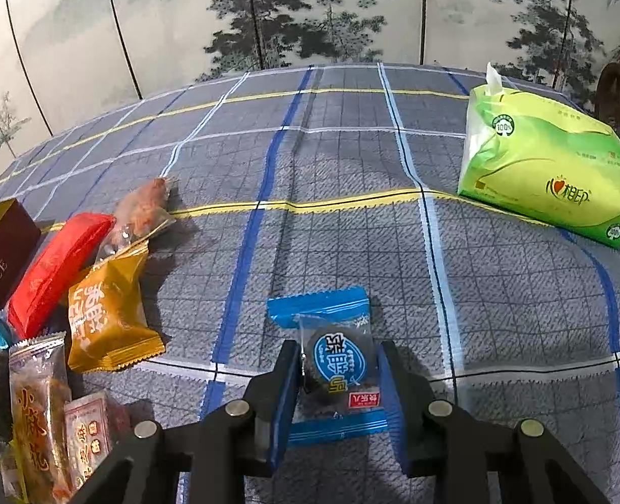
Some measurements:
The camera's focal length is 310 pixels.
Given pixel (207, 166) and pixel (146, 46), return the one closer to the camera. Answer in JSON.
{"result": "pixel (207, 166)"}
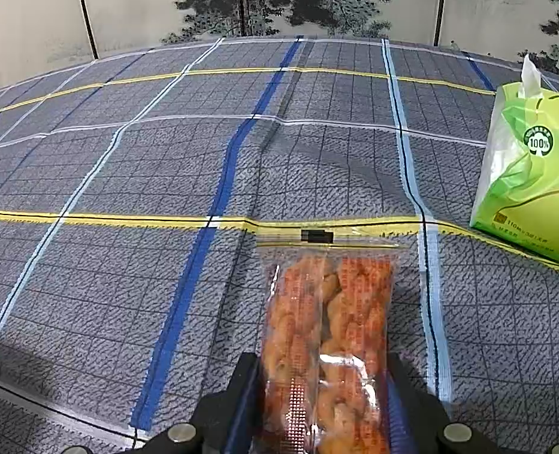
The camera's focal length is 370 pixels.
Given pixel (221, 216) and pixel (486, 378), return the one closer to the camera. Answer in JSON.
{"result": "pixel (486, 378)"}
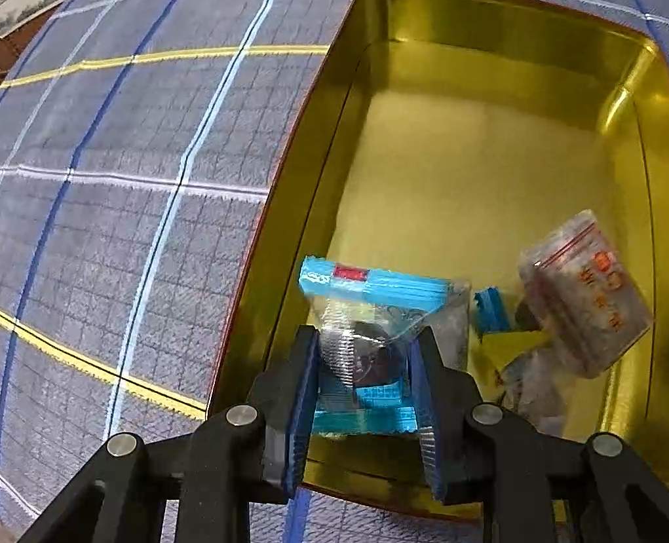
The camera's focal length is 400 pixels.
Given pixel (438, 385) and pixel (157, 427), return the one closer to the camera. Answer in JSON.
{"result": "pixel (438, 385)"}
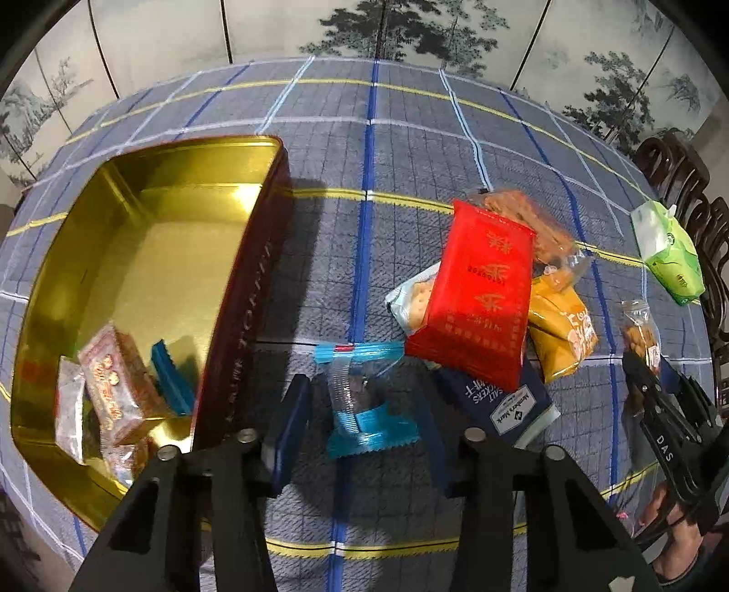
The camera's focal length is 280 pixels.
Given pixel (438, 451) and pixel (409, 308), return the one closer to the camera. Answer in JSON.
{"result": "pixel (438, 451)"}
